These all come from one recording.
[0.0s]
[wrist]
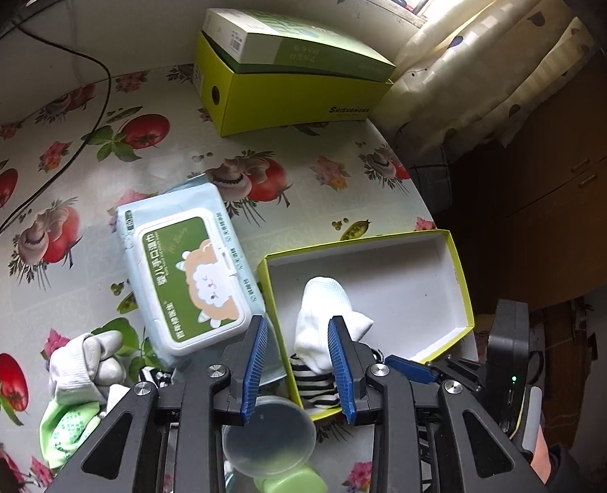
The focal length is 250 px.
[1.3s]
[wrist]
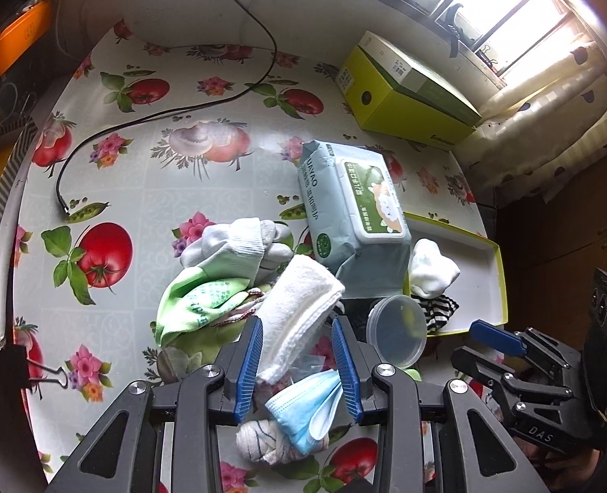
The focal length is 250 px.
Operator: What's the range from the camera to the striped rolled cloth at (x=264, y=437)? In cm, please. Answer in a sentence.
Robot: The striped rolled cloth at (x=264, y=437) has a depth from the camera of 15.5 cm.
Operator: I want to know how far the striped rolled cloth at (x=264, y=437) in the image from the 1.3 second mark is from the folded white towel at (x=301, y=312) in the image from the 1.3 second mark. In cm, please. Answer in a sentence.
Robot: A string stretched from the striped rolled cloth at (x=264, y=437) in the image from the 1.3 second mark to the folded white towel at (x=301, y=312) in the image from the 1.3 second mark would measure 11.2 cm.
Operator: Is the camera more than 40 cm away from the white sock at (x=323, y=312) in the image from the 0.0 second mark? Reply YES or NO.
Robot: NO
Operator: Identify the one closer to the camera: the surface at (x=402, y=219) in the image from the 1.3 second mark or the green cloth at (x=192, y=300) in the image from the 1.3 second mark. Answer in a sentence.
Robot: The nearer to the camera, of the surface at (x=402, y=219) in the image from the 1.3 second mark and the green cloth at (x=192, y=300) in the image from the 1.3 second mark, is the green cloth at (x=192, y=300) in the image from the 1.3 second mark.
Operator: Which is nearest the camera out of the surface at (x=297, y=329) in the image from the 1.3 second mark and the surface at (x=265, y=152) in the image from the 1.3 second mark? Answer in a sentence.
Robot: Of the two, the surface at (x=297, y=329) in the image from the 1.3 second mark and the surface at (x=265, y=152) in the image from the 1.3 second mark, the one nearest the camera is the surface at (x=297, y=329) in the image from the 1.3 second mark.
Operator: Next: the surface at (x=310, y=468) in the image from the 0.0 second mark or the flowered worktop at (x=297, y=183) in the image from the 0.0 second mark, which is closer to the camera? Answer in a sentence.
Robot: Of the surface at (x=310, y=468) in the image from the 0.0 second mark and the flowered worktop at (x=297, y=183) in the image from the 0.0 second mark, the camera is closer to the surface at (x=310, y=468) in the image from the 0.0 second mark.
